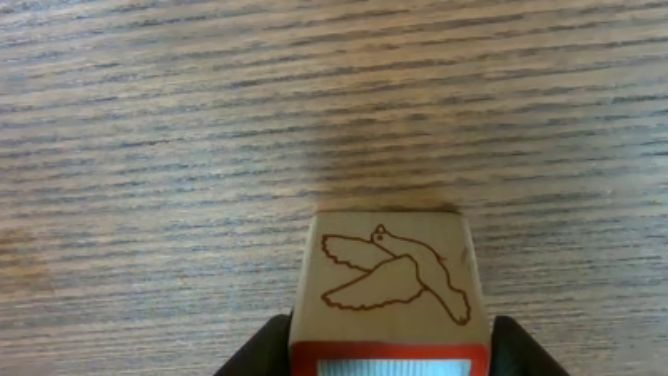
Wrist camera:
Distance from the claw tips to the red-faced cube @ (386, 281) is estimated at 15 mm.
